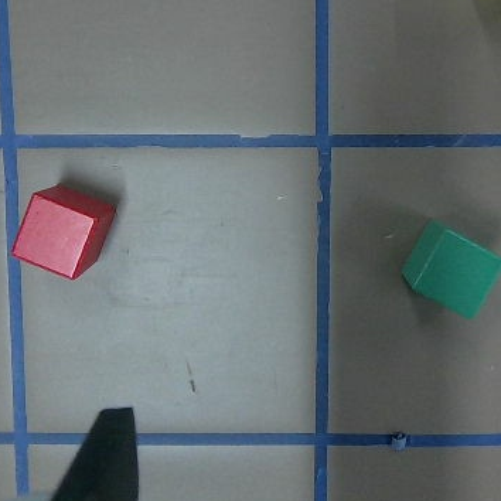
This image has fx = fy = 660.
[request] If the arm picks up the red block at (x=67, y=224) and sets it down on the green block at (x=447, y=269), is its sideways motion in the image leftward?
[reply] no
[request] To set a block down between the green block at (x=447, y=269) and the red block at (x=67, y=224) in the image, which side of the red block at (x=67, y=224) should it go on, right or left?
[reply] right
